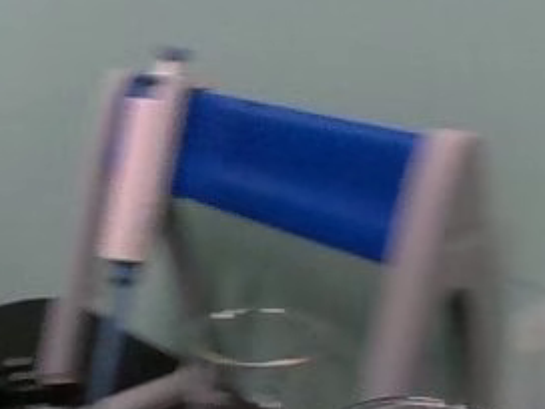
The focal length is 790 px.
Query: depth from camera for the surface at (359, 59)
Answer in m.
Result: 0.529
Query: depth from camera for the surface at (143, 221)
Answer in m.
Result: 0.512
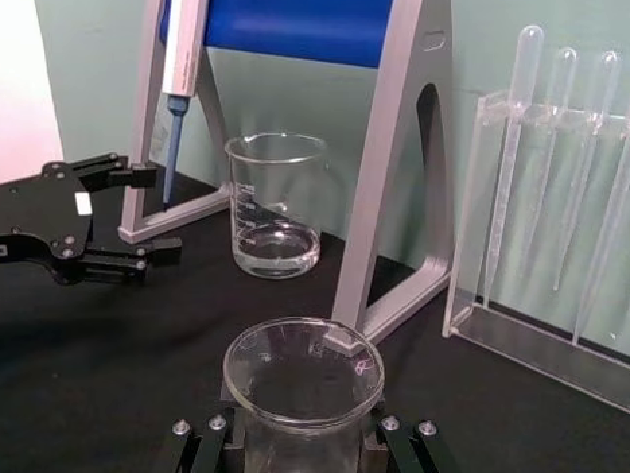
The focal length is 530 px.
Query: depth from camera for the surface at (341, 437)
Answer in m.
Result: 0.150
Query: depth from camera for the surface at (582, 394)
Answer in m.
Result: 0.374
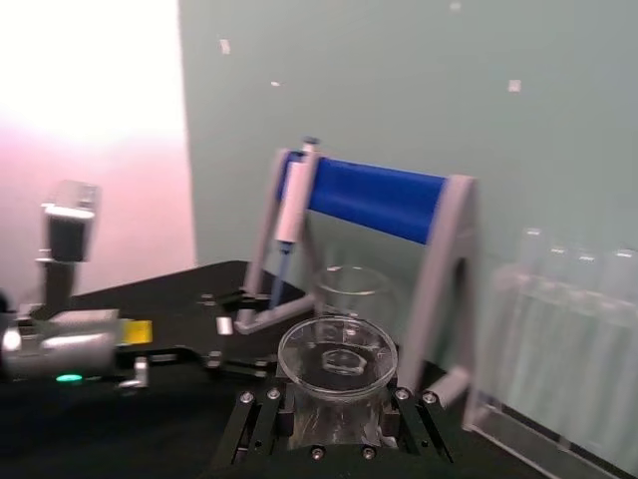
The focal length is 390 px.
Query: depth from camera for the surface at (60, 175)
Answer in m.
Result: 0.879
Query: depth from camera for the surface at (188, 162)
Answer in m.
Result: 1.041
